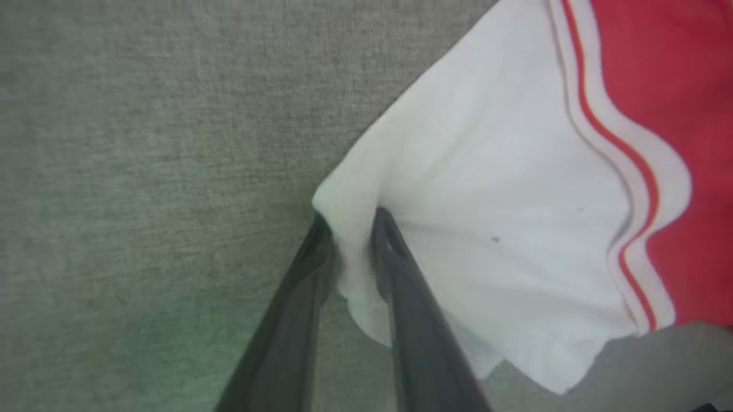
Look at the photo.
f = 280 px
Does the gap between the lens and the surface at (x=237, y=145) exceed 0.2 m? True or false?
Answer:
false
